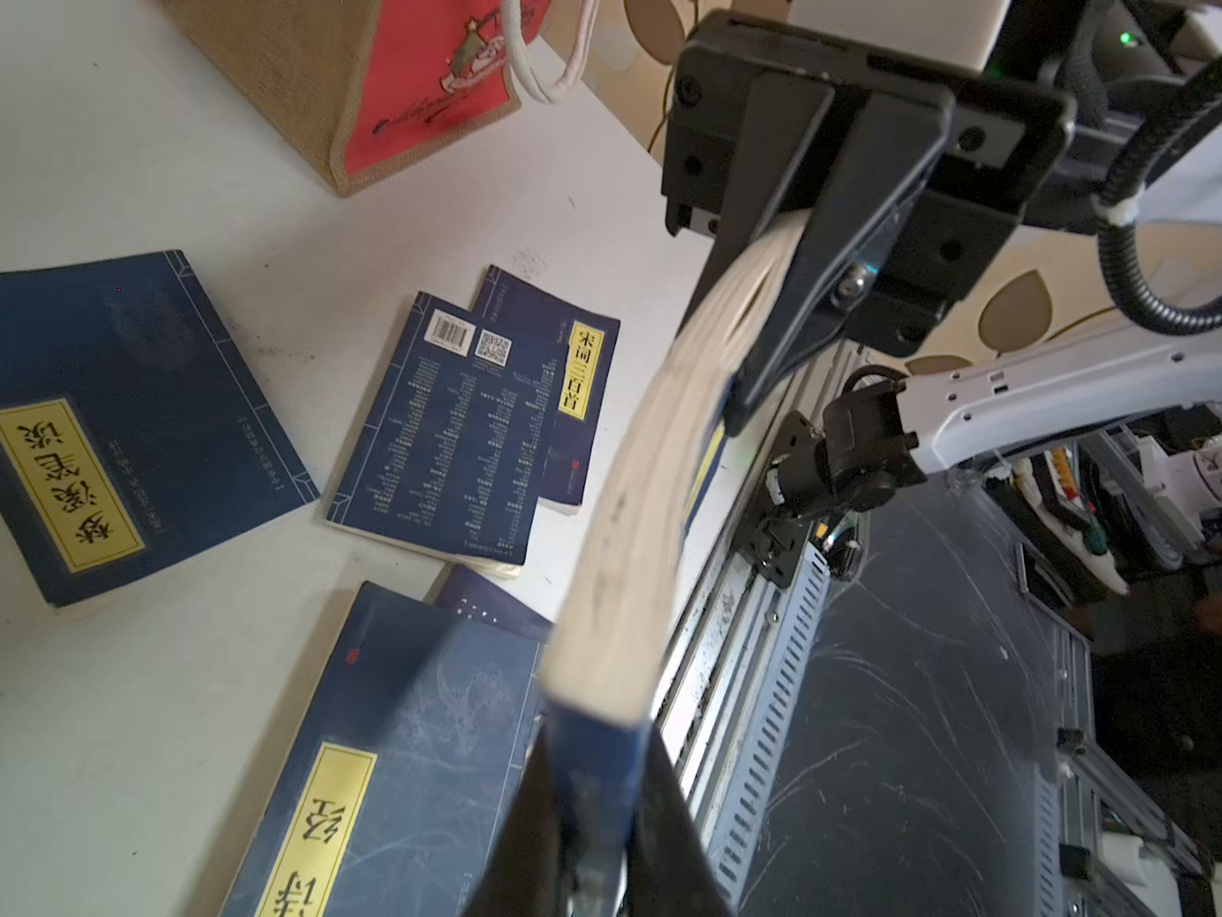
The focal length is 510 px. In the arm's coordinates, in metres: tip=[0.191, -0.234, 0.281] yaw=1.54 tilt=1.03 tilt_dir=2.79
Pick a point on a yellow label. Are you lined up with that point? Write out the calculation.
Yellow label: at (39, 431)
Going straight down, the gripper lands at: (401, 742)
Gap right in the image ~ -0.205 m
Gap up in the image ~ 0.138 m
Image right, in the arm's axes = (cos(yaw), sin(yaw)) = (cos(1.54), sin(1.54)) = (0.031, 1.000)
Image up, in the arm's axes = (-sin(yaw), cos(yaw)) = (-1.000, 0.031)
Move = gap right * image right + gap up * image up = -0.205 * (0.031, 1.000) + 0.138 * (-1.000, 0.031) = (-0.144, -0.201) m
Target = tip + move = (0.191, -0.234) + (-0.144, -0.201) = (0.047, -0.435) m
Length of the move = sqrt((-0.144)**2 + (-0.201)**2) = 0.247 m
Lined up (within 0.02 m)? 0.247 >= 0.02, so no
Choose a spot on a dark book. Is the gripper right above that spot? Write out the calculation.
Dark book: at (95, 383)
Going straight down, the gripper lands at: (401, 742)
Gap right in the image ~ -0.194 m
Gap up in the image ~ 0.170 m
Image right, in the arm's axes = (cos(yaw), sin(yaw)) = (cos(1.54), sin(1.54)) = (0.031, 1.000)
Image up, in the arm's axes = (-sin(yaw), cos(yaw)) = (-1.000, 0.031)
Move = gap right * image right + gap up * image up = -0.194 * (0.031, 1.000) + 0.170 * (-1.000, 0.031) = (-0.176, -0.189) m
Target = tip + move = (0.191, -0.234) + (-0.176, -0.189) = (0.015, -0.423) m
Length of the move = sqrt((-0.176)**2 + (-0.189)**2) = 0.258 m
Lined up (within 0.02 m)? 0.258 >= 0.02, so no
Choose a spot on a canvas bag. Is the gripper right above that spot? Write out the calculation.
Canvas bag: at (375, 81)
Going straight down, the gripper lands at: (401, 742)
Gap right in the image ~ -0.095 m
Gap up in the image ~ 0.386 m
Image right, in the arm's axes = (cos(yaw), sin(yaw)) = (cos(1.54), sin(1.54)) = (0.031, 1.000)
Image up, in the arm's axes = (-sin(yaw), cos(yaw)) = (-1.000, 0.031)
Move = gap right * image right + gap up * image up = -0.095 * (0.031, 1.000) + 0.386 * (-1.000, 0.031) = (-0.389, -0.083) m
Target = tip + move = (0.191, -0.234) + (-0.389, -0.083) = (-0.198, -0.317) m
Length of the move = sqrt((-0.389)**2 + (-0.083)**2) = 0.398 m
Lined up (within 0.02 m)? 0.398 >= 0.02, so no
